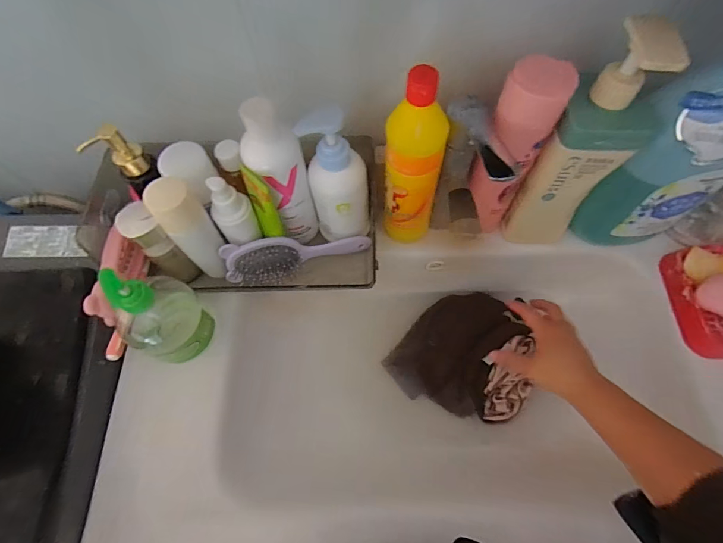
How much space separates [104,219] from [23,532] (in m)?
0.31

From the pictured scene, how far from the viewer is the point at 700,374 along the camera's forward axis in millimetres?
432

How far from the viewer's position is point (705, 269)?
45.3 cm

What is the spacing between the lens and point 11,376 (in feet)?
1.30

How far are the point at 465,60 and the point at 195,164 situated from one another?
0.961 feet

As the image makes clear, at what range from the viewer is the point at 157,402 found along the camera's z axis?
45.7 centimetres

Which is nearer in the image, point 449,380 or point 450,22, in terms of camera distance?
point 450,22

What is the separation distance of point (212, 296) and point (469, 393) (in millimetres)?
371

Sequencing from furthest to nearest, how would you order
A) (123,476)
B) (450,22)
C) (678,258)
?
1. (678,258)
2. (123,476)
3. (450,22)

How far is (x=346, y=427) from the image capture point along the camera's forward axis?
509 mm

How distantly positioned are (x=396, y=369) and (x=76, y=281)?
0.41 meters

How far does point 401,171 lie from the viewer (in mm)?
392

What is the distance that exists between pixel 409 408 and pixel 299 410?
0.506ft

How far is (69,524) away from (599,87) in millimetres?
657

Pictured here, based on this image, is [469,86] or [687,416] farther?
[687,416]

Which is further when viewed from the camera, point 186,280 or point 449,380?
point 449,380

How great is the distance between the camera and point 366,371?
1.797ft

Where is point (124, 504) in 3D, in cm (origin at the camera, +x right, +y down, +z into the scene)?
(-25.9, 25.5, 40.7)

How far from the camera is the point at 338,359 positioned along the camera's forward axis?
544 millimetres

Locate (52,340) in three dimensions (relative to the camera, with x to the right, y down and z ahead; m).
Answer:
(-0.337, 0.075, 0.406)

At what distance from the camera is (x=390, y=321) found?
1.860ft

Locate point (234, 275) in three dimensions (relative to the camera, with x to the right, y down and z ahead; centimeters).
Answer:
(-15.5, 0.5, 45.3)

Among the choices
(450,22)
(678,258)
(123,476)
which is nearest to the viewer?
(450,22)
